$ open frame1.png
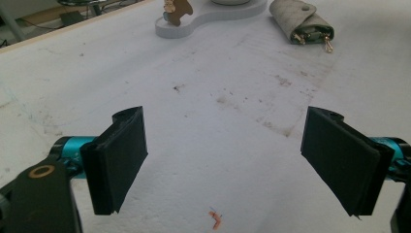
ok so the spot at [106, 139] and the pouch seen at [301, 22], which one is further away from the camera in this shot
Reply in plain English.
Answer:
Checking the spot at [106, 139] against the pouch seen at [301, 22], the farther from the camera turns out to be the pouch seen at [301, 22].
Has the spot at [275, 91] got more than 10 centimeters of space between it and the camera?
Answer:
Yes
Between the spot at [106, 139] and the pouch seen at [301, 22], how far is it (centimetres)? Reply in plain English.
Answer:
The segment joining the pouch seen at [301, 22] and the spot at [106, 139] has a length of 29.4 centimeters.
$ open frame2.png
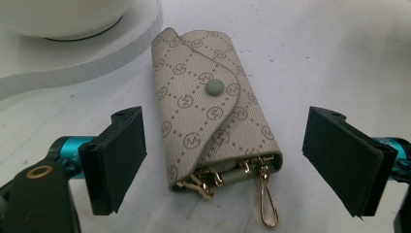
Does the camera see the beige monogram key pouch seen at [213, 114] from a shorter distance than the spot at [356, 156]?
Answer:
No
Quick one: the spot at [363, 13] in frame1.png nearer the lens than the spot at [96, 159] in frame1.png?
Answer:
No
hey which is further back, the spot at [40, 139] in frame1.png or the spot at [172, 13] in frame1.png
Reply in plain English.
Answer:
Ranking the spot at [40, 139] in frame1.png and the spot at [172, 13] in frame1.png by depth, the farther comes out as the spot at [172, 13] in frame1.png.
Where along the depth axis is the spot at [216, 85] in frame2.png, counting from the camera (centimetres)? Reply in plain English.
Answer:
The spot at [216, 85] in frame2.png has a depth from the camera of 11.4 centimeters.
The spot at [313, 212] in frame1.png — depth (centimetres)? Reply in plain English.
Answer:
Along the camera's viewing axis, the spot at [313, 212] in frame1.png is 13.3 centimeters out.
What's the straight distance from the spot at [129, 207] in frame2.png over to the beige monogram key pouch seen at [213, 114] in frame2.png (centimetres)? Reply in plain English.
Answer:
The 3D distance between the spot at [129, 207] in frame2.png and the beige monogram key pouch seen at [213, 114] in frame2.png comes to 6.5 centimeters.
